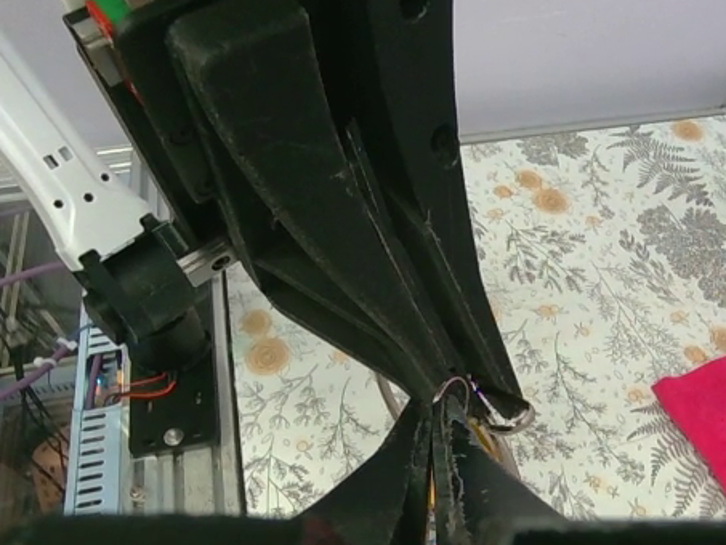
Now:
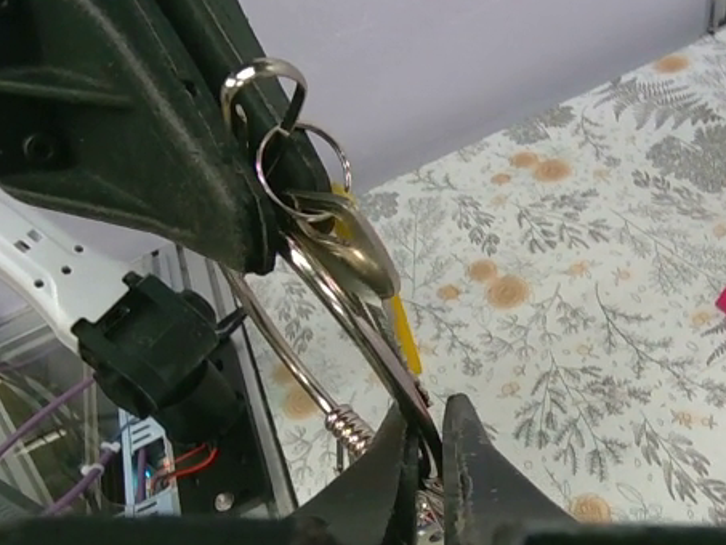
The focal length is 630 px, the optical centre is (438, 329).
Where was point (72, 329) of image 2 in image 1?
[81, 258]
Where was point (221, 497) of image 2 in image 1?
[172, 432]
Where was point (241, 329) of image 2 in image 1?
[220, 263]
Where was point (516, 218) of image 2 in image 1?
[506, 239]
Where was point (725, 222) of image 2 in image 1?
[683, 310]
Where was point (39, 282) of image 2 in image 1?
[58, 203]
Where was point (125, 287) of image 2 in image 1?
[141, 228]
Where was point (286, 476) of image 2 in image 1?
[235, 427]
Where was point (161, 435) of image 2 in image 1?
[120, 348]
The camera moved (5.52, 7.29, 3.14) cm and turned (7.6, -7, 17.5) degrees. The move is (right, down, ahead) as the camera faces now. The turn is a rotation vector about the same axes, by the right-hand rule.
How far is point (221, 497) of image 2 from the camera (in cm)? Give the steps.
Match in image 1: (172, 432)
Lens distortion: small
Corrected for the turn = (172, 432) rotated by (-7.6, 7, -17.5) degrees = (304, 578)
Disparity in x = 304 - 221 = 83 px
Pixels from centre = 304 - 438 = -134 px
Depth = (focal length × move right - pixels from centre × move ahead) / disparity = (630 × 5.52 - (-134) × 3.14) / 83 = (3477.6 - (-420.76)) / 83 = 3898.36 / 83 = 47.0 cm
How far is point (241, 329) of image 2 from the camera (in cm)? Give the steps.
Match in image 1: (220, 263)
Lens distortion: small
Corrected for the turn = (220, 263) rotated by (-7.6, 7, -17.5) degrees = (305, 401)
Disparity in y = 401 - 329 = 72 px
Pixels from centre = 401 - 329 = 72 px
Depth = (focal length × move down - pixels from centre × move ahead) / disparity = (630 × 7.29 - 72 × 3.14) / 72 = (4592.7 - 226.08) / 72 = 4366.62 / 72 = 60.6 cm
